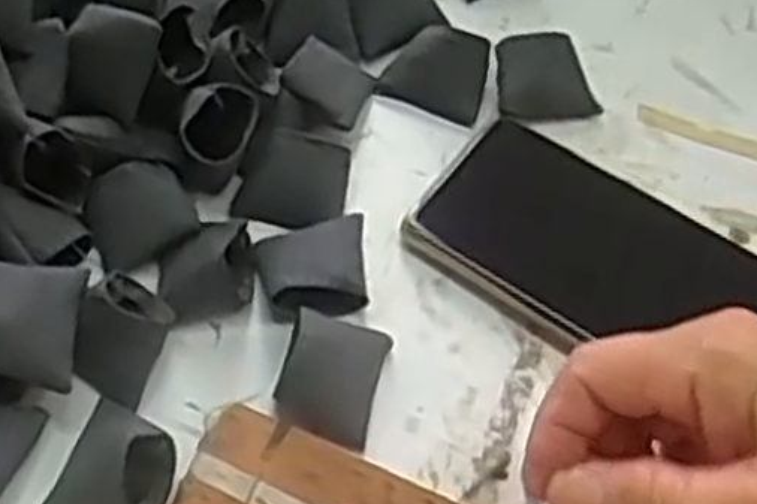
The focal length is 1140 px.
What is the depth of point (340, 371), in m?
0.397
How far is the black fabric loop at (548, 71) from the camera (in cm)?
48.4
